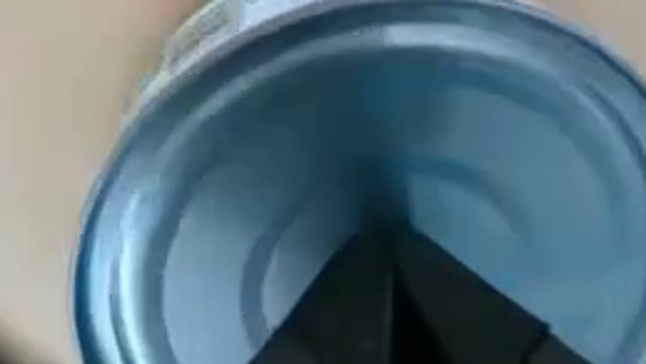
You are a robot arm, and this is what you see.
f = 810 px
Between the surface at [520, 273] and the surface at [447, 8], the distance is 4 cm.
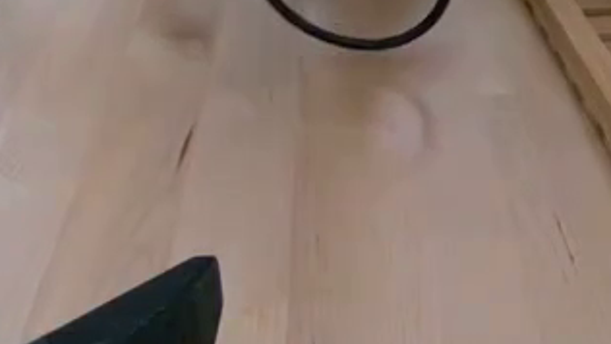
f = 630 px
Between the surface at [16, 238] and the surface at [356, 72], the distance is 18 cm.
